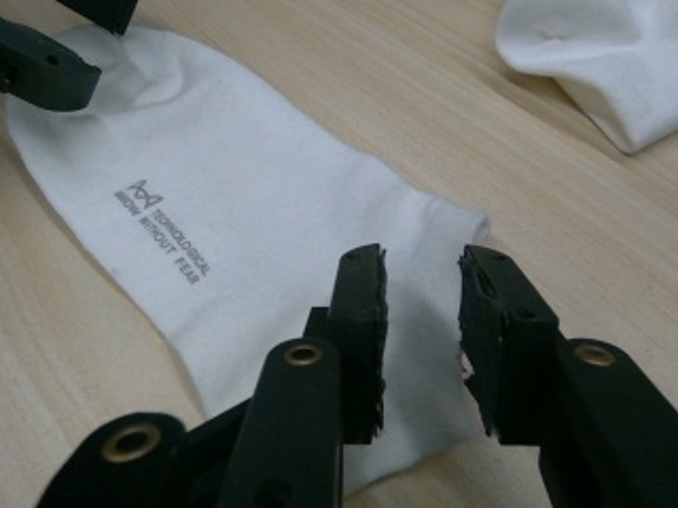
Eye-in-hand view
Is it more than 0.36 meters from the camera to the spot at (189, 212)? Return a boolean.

False

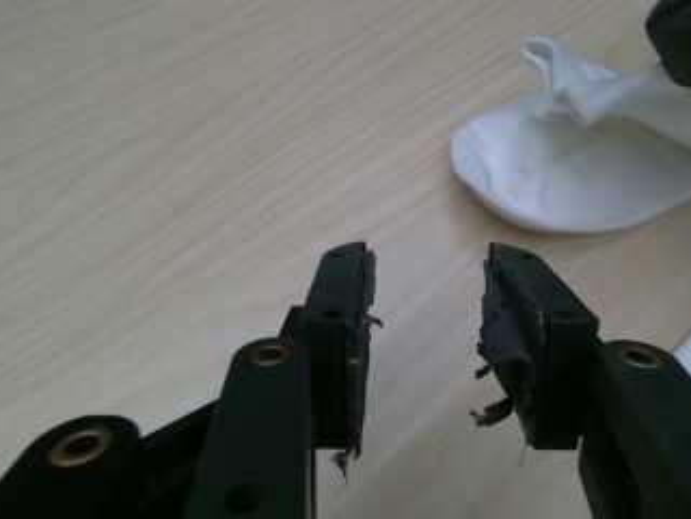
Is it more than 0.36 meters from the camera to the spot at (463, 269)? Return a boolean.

False

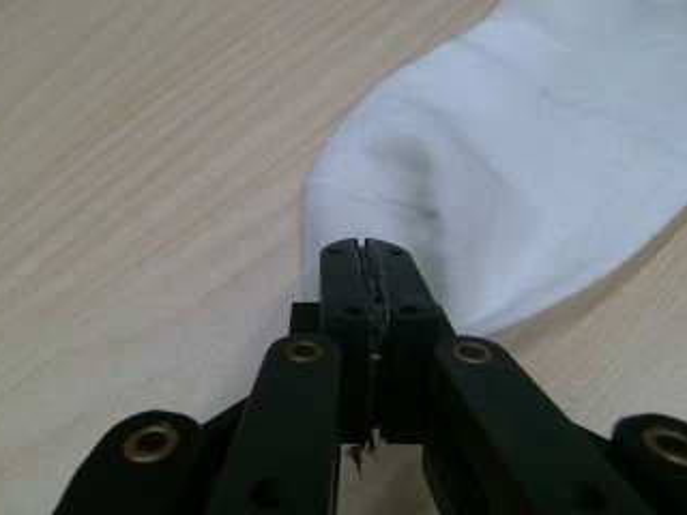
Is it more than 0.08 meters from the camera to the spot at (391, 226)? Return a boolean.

True

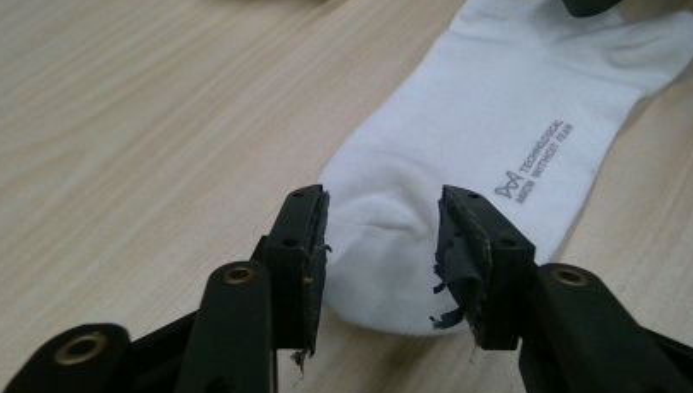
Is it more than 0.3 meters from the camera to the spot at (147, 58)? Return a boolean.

False

